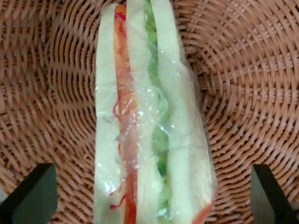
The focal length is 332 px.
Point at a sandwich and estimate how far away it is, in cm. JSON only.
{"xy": [149, 143], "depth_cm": 15.4}
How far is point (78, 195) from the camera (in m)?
0.259
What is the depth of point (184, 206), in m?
0.142
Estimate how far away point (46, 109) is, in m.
0.265
